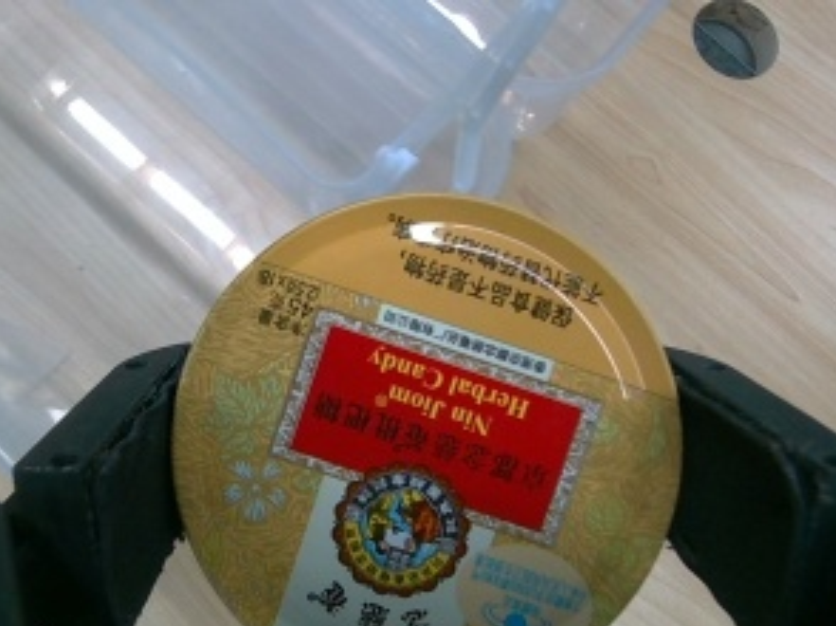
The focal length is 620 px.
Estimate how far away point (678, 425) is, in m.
0.081
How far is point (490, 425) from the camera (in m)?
0.079
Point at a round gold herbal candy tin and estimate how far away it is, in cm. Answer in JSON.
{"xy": [427, 445], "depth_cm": 7.9}
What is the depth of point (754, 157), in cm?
32.5
